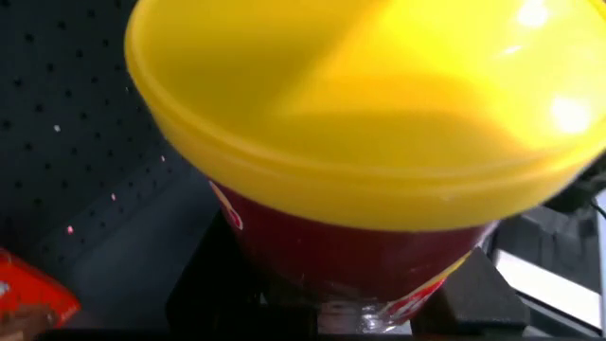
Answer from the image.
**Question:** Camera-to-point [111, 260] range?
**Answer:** 32 centimetres

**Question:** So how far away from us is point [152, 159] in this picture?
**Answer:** 37 centimetres

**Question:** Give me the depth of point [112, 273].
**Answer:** 31 centimetres

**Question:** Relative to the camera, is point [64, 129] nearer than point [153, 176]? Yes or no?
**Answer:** yes

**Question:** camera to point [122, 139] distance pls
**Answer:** 32 centimetres

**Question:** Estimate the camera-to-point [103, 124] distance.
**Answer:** 29 centimetres

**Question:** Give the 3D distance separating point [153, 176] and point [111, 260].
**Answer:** 10 centimetres

